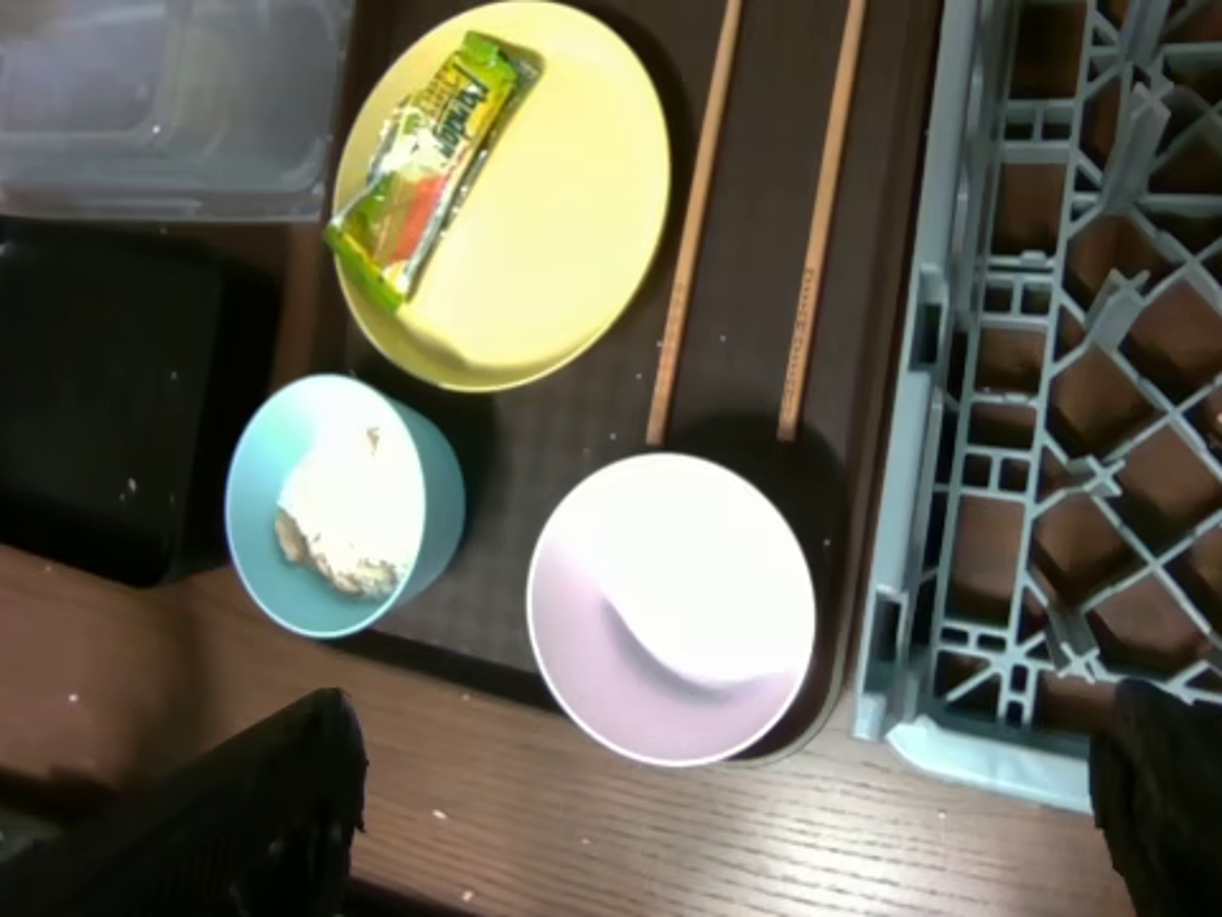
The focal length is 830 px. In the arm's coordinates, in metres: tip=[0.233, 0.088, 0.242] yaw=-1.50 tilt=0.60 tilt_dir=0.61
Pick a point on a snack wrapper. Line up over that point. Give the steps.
Snack wrapper: at (431, 174)
Where the gripper would land: (899, 610)
Gap right in the picture ≈ -0.231 m
Gap up in the picture ≈ 0.195 m
Picture right, in the arm's axes = (cos(yaw), sin(yaw)) = (cos(-1.50), sin(-1.50)) = (0.071, -0.997)
Picture up, in the arm's axes = (-sin(yaw), cos(yaw)) = (0.997, 0.071)
Move = gap right × picture right + gap up × picture up = -0.231 × (0.071, -0.997) + 0.195 × (0.997, 0.071) = (0.178, 0.244) m
Target = tip + move = (0.233, 0.088) + (0.178, 0.244) = (0.411, 0.332) m
Distance to move = √(0.178² + 0.244²) = 0.302 m
Lined up already (within 0.02 m)? 0.302 ≥ 0.02, so no
